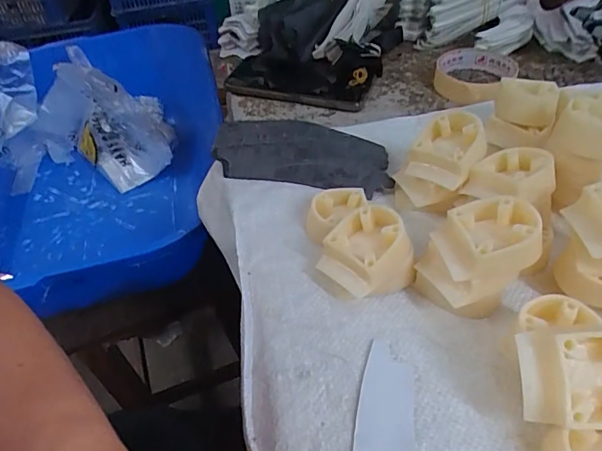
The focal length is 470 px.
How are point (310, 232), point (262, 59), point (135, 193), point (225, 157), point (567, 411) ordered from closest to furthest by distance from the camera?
point (567, 411)
point (310, 232)
point (225, 157)
point (262, 59)
point (135, 193)

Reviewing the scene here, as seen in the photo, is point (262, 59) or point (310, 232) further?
point (262, 59)

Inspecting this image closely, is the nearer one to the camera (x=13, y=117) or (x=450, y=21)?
(x=450, y=21)

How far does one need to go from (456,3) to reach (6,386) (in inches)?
25.32

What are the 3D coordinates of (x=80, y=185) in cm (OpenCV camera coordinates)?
(-38.9, -7.0, 82.5)

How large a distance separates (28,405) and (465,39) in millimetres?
653

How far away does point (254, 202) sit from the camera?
401 millimetres

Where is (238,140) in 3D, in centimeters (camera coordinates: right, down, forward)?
(-5.8, -7.9, 43.5)

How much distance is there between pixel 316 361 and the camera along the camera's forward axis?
29.6 cm

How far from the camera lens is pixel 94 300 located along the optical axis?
0.62m

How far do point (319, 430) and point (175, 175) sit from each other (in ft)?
2.06

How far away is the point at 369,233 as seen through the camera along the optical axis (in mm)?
329

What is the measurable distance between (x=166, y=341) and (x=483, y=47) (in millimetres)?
918

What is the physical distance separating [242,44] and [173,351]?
0.80m

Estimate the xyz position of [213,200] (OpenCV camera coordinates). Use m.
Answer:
(-0.080, -0.023, 0.426)

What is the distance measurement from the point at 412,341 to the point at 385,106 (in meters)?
0.29

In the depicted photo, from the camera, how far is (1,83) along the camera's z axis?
0.85m

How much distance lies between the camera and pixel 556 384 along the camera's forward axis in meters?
0.23

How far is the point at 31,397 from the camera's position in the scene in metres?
0.22

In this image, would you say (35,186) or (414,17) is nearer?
(414,17)

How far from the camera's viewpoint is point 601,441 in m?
0.25

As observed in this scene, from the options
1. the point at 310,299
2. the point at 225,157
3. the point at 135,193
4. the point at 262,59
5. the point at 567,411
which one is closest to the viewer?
the point at 567,411

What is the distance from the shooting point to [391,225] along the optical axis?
31.6 centimetres
